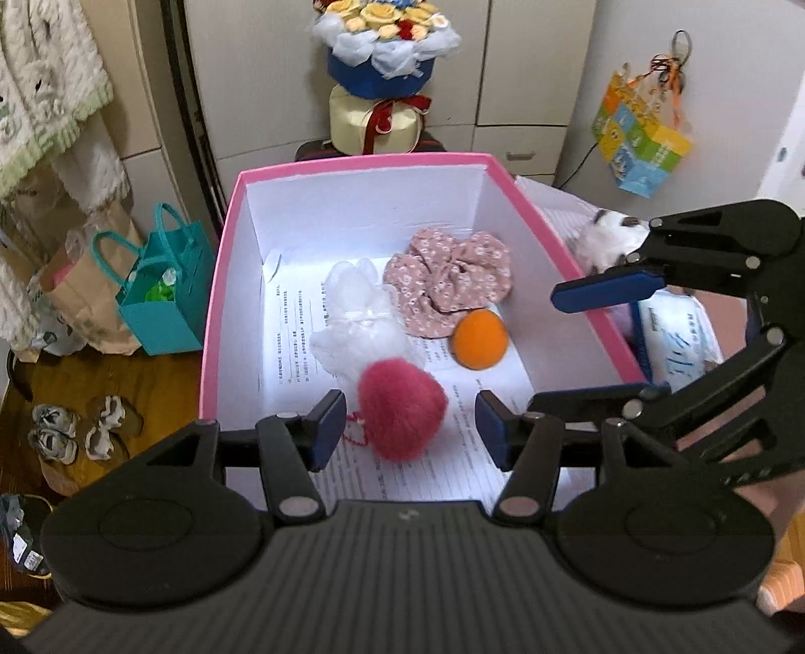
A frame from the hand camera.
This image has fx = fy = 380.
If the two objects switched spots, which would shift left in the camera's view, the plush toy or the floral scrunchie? the plush toy
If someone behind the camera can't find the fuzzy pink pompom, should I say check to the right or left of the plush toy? left
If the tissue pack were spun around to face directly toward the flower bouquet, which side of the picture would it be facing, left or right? left
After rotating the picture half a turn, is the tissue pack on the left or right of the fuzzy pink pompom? left
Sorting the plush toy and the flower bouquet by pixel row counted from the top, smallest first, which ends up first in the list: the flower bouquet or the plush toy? the flower bouquet
